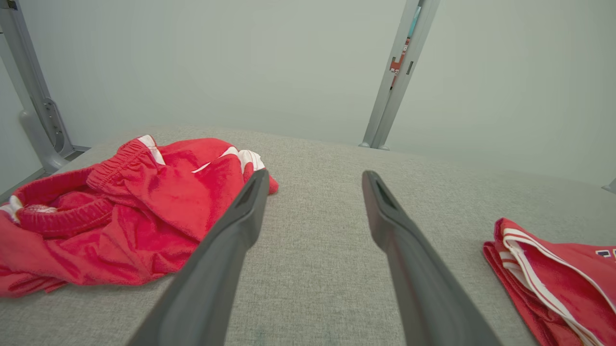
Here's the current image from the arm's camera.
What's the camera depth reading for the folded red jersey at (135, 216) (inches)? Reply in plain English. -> Somewhere near 7.7 inches.
